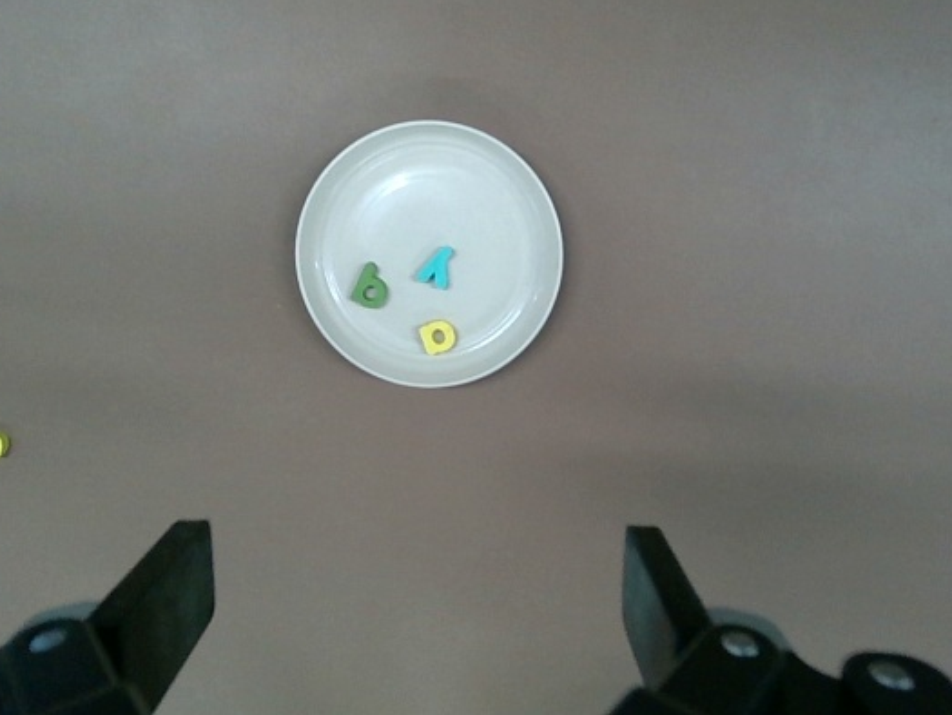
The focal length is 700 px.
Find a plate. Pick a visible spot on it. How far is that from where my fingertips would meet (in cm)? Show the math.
Where the fingertips would meet: pixel (424, 541), depth ≈ 16.4 cm
Plate: pixel (423, 187), depth ≈ 53.2 cm
Ahead = object depth - fingertip depth = 53.2 - 16.4 = 36.8 cm
Right of the fingertips ≈ -2.5 cm
Down from the fingertips ≈ -13.4 cm
Distance = √(ahead² + right² + down²) = √(36.8² + (-2.5)² + (-13.4)²) = 39.2 cm
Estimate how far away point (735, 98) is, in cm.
52.4
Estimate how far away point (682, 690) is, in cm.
9.4
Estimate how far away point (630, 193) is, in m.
0.535
